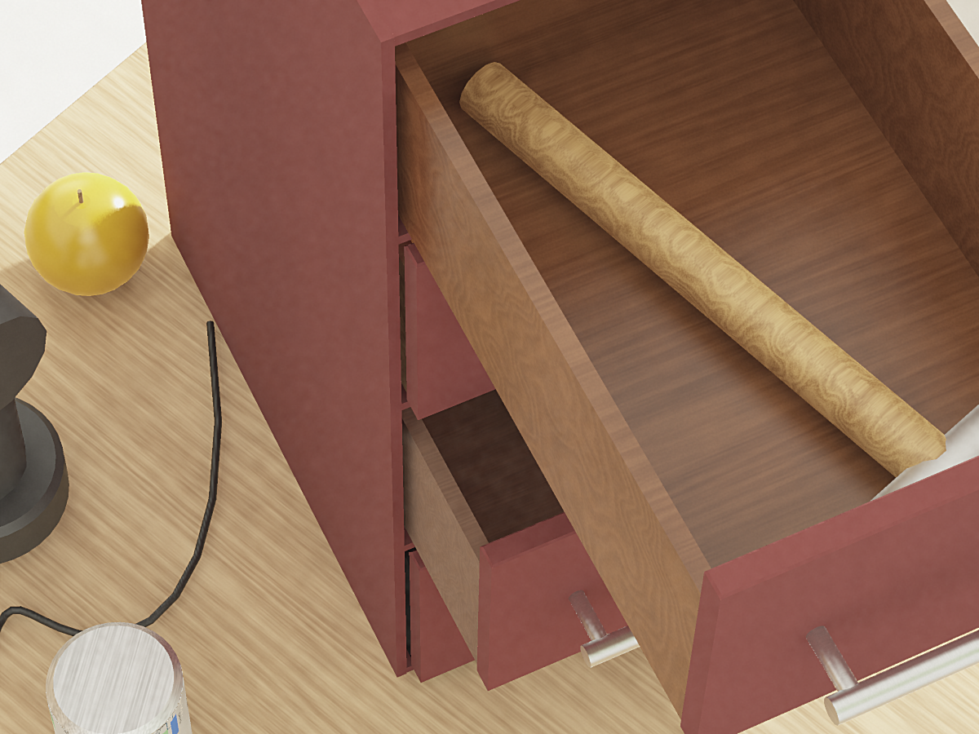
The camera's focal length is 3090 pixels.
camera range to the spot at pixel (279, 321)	1.6 meters.
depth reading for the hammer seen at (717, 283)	1.2 meters.
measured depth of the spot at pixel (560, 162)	1.3 meters.
